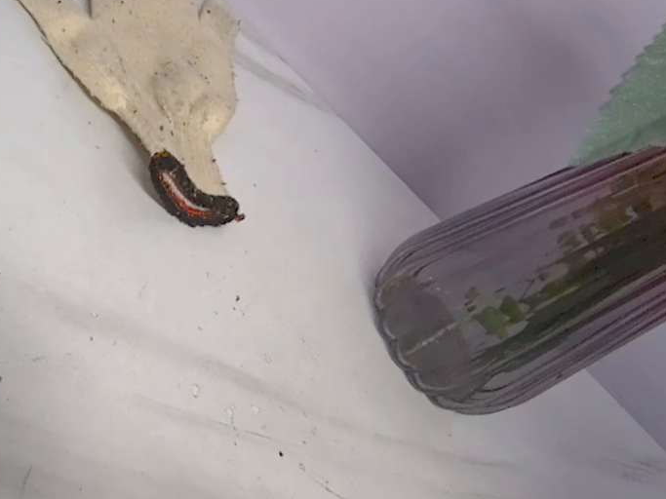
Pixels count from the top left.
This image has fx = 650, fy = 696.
Prompt: farther from camera: the spot at [306, 78] or the spot at [573, 229]?
Response: The spot at [306, 78]

Prompt: farther from camera: the spot at [573, 217] or the spot at [12, 314]?
Response: The spot at [573, 217]

Prompt: farther from camera: the spot at [2, 112] or the spot at [378, 130]?
Response: The spot at [378, 130]

Prompt: I'm wondering how far the spot at [306, 78] is from the spot at [573, 217].
Response: 22.1 centimetres

Prompt: Could you work out the distance between the spot at [457, 441] and the spot at [2, 112]?
Response: 29.7 centimetres

Prompt: From the camera, how far is the spot at [457, 441]?
Response: 41.0 centimetres

